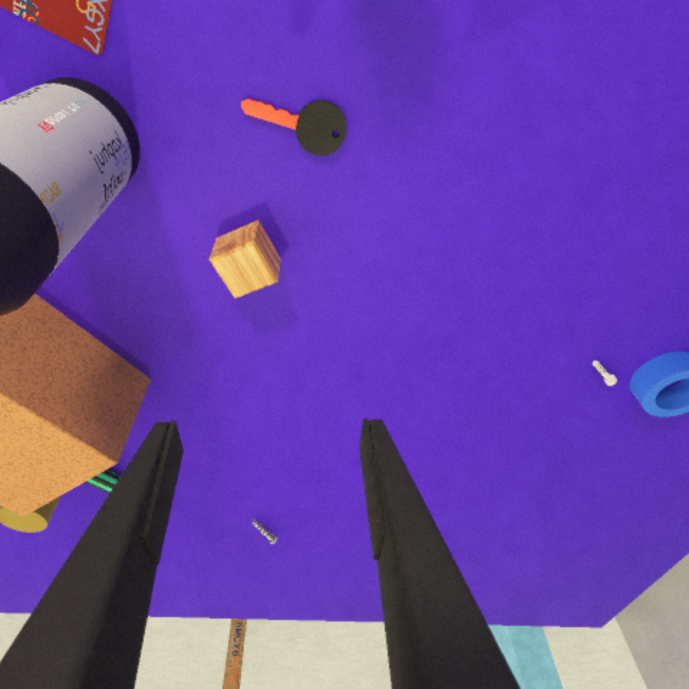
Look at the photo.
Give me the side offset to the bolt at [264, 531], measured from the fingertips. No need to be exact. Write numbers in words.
Three centimetres left.
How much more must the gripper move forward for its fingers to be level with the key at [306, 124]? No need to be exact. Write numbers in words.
Sixteen centimetres.
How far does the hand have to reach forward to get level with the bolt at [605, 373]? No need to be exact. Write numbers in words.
Fifteen centimetres.
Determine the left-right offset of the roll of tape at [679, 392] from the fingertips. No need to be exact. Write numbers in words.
Twenty-nine centimetres right.
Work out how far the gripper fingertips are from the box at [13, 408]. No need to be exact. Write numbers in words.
Twenty centimetres.
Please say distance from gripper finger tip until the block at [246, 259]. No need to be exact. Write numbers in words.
Fourteen centimetres.
